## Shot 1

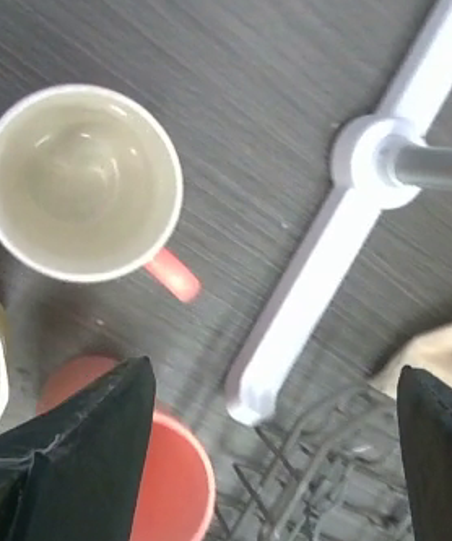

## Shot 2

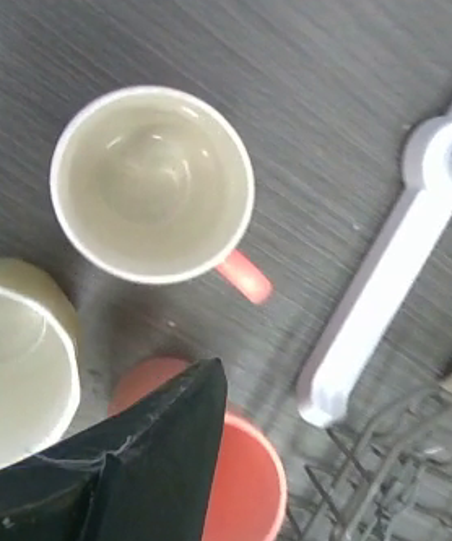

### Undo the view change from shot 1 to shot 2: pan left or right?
right

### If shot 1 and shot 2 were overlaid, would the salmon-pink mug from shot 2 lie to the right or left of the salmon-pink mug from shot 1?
right

